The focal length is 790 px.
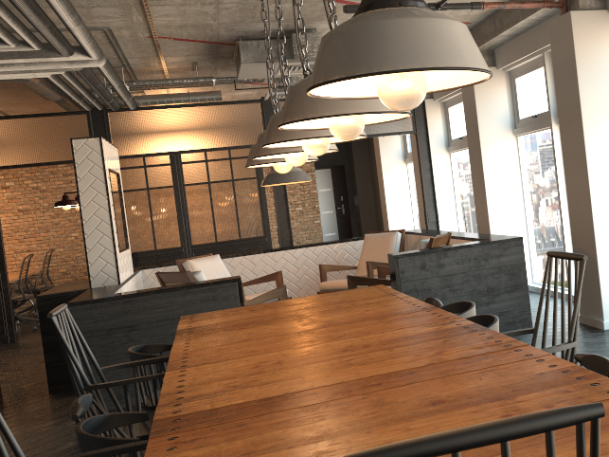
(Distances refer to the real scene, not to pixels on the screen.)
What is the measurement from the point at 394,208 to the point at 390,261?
7.85 m

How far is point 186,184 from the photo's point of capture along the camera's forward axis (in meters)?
11.6

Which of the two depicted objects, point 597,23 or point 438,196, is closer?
point 597,23

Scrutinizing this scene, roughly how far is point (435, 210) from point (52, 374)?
17.4 feet

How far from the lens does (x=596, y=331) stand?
6198mm

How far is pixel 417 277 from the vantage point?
6.64 metres

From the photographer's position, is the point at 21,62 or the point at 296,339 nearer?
the point at 296,339

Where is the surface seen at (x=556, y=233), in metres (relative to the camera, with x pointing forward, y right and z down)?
(8.25, 2.68, 0.07)

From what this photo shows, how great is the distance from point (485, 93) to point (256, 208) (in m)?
4.09

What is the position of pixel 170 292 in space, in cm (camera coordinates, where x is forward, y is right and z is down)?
(644, -95, 47)

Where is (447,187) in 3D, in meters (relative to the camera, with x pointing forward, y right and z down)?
(11.76, 2.10, -0.61)

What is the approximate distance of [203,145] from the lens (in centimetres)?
1062

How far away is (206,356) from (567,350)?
1.43 meters

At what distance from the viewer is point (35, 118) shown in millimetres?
10422

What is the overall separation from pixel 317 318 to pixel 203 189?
7913 millimetres

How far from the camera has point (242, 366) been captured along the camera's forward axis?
119 inches

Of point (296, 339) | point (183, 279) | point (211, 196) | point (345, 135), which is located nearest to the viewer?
point (345, 135)

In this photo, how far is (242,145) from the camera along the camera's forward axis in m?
10.6

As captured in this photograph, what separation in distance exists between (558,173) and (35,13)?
480 cm

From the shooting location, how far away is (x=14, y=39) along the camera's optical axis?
643cm

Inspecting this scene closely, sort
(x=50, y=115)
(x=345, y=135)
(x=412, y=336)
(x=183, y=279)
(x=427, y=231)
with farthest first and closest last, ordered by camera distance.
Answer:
(x=50, y=115)
(x=427, y=231)
(x=183, y=279)
(x=412, y=336)
(x=345, y=135)

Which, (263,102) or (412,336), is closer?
(412,336)

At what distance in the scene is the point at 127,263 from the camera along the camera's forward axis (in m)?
8.36
